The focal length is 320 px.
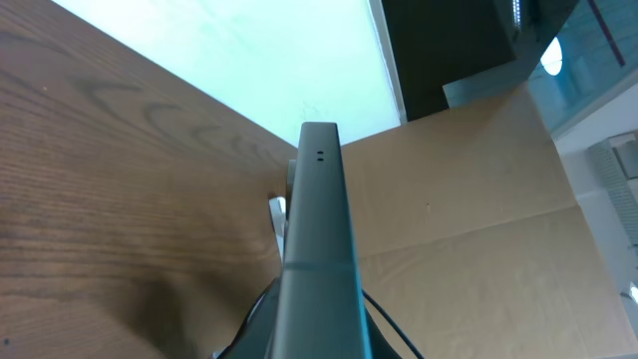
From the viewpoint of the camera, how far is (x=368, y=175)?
3.692 feet

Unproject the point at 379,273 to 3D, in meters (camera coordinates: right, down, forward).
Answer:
(0.186, 0.300, 1.042)

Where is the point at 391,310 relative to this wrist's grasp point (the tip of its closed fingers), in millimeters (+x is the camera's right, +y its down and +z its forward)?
(219, 373, 913)

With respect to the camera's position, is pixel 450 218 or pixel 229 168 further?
pixel 450 218

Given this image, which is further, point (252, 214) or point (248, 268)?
point (252, 214)

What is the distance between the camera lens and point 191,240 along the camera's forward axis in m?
0.499

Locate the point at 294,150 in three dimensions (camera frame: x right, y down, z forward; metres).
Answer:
(-0.092, -0.103, 1.107)

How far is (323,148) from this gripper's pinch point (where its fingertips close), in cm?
5.1

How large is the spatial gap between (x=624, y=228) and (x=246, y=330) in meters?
3.569

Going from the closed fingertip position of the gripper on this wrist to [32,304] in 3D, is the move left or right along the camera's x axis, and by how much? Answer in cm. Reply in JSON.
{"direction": "left", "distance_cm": 25.4}

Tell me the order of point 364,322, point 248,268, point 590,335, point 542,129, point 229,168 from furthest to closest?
1. point 542,129
2. point 590,335
3. point 229,168
4. point 248,268
5. point 364,322

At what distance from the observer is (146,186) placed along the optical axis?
0.444 meters

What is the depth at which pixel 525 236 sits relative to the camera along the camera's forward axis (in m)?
0.936

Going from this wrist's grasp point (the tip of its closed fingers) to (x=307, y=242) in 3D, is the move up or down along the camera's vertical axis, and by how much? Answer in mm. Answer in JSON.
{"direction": "up", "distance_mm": 18}

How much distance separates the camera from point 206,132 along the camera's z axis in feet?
2.058

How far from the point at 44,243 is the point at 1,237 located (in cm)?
3.3

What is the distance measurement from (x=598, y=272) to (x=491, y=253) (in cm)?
26.1

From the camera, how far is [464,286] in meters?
0.963

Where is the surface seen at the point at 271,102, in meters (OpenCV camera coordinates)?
(-0.119, -0.186, 0.774)

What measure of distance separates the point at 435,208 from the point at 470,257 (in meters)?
0.176

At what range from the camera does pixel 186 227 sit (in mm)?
498

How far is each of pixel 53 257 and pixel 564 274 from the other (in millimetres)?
1117

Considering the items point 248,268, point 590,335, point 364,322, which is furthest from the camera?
point 590,335

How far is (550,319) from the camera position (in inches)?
34.80

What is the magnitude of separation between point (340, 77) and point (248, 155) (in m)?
0.280

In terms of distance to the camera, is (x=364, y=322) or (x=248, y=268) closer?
(x=364, y=322)

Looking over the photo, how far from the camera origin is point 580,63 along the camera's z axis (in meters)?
2.562
